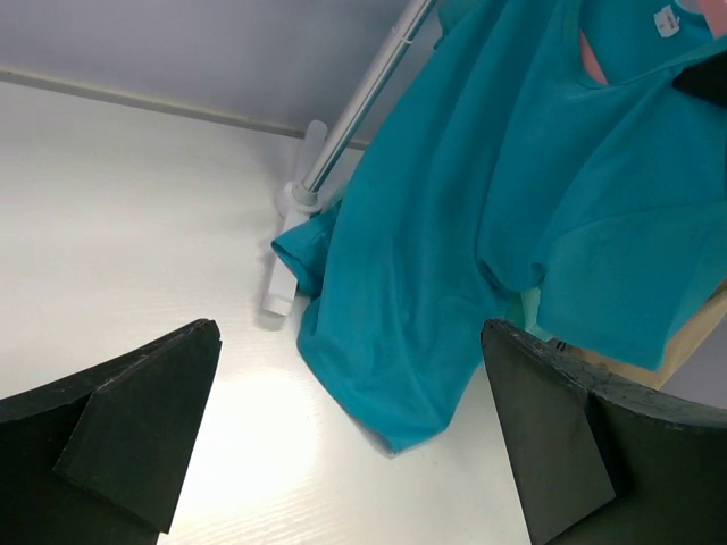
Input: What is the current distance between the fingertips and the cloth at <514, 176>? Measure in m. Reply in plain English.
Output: The straight-line distance between the gripper tips and the cloth at <514, 176> is 0.371 metres.
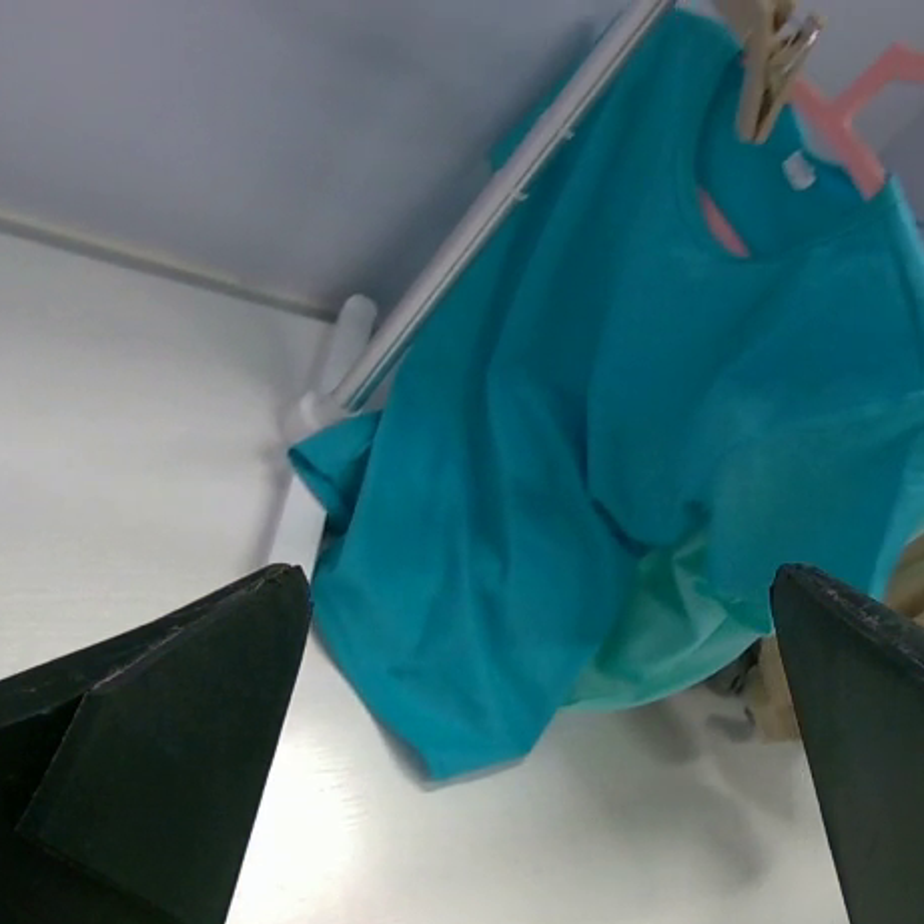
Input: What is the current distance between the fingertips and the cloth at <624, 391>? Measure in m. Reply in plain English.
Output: The straight-line distance between the gripper tips and the cloth at <624, 391> is 0.438 metres.
